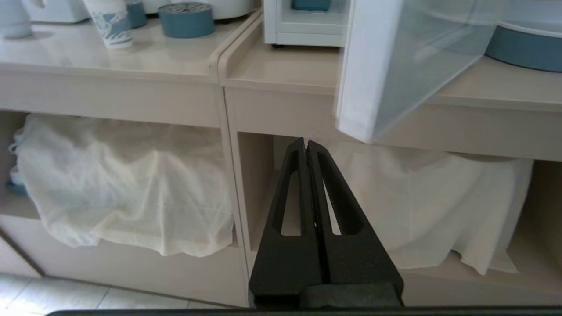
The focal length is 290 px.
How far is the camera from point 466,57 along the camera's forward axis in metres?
0.47

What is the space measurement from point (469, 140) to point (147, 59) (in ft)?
1.90

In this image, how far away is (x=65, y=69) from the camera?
0.50 meters

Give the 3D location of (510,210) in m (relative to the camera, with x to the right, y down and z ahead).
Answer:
(0.538, 0.120, 0.679)

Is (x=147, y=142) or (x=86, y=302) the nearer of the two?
(x=147, y=142)

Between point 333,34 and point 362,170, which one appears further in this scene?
point 362,170

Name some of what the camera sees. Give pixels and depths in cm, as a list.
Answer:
- bench (131, 56): 54.0 cm

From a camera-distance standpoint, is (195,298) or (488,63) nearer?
(488,63)

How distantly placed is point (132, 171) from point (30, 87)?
11.84 inches

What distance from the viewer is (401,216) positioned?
705 mm

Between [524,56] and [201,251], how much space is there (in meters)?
0.83

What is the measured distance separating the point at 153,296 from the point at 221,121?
87.6cm

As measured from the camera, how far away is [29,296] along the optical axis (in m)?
1.08

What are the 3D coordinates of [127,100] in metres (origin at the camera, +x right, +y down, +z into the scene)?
(-0.286, -0.109, 0.530)

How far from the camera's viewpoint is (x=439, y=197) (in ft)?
2.16

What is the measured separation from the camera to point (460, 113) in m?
0.45

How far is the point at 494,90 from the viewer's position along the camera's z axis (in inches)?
17.45

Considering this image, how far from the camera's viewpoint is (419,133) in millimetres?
481
